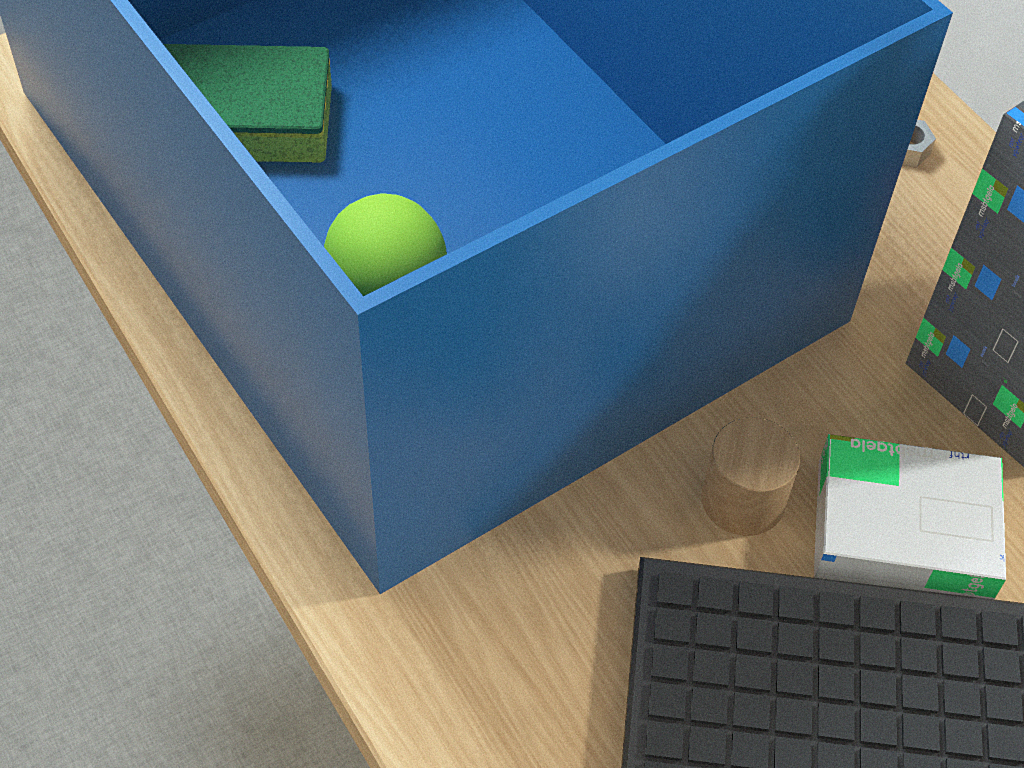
### What's the z-distance of the box seen at (910, 517) from the camera? [inches]
about 30.4 inches

### Judging from the image, how far is the sponge seen at (265, 95) from the box seen at (910, 517)? [inches]
about 16.8 inches

### camera to the sponge seen at (265, 95) distance pls
[inches]
about 35.9 inches

### Which one is more distant from the lens: the spot at (5, 555) or the spot at (874, 90)?
the spot at (5, 555)

### Check: the cylinder seen at (750, 476) nearer than 50 inches to camera? Return a boolean.
true

